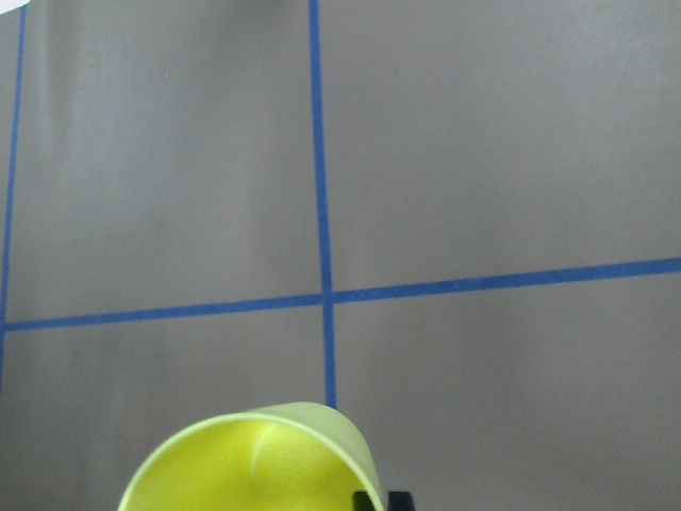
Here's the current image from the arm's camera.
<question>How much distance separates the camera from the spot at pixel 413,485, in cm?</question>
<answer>37.7 cm</answer>
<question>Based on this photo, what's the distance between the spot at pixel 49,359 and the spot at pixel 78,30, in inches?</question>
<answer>14.9 in</answer>
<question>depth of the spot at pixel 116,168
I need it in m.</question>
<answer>0.522 m</answer>
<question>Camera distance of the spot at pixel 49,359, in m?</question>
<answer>0.510 m</answer>
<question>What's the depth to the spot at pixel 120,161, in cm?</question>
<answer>52.2 cm</answer>
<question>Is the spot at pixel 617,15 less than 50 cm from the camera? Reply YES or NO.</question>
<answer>YES</answer>
